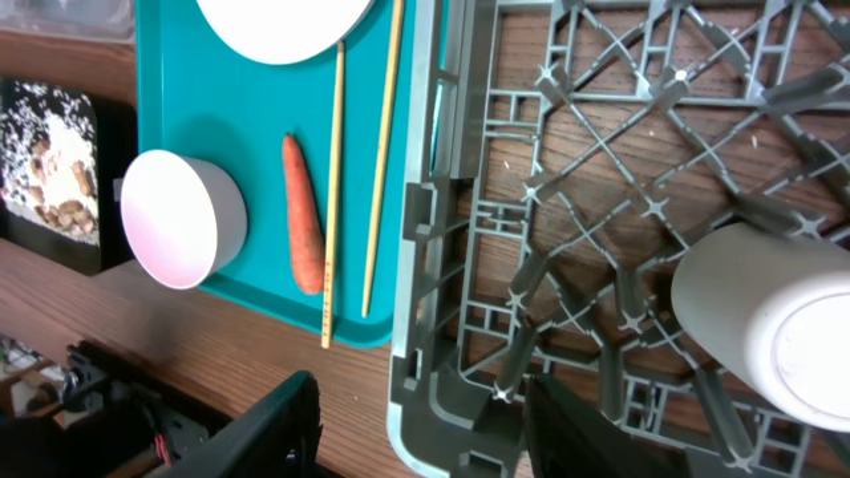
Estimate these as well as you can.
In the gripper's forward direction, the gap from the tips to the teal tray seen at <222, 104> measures 32 cm.
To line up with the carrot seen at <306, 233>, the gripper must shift left.
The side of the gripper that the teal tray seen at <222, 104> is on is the left.
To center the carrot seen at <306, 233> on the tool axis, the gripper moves 9 cm to the left and 7 cm down.
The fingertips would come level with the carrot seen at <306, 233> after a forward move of 24 cm.
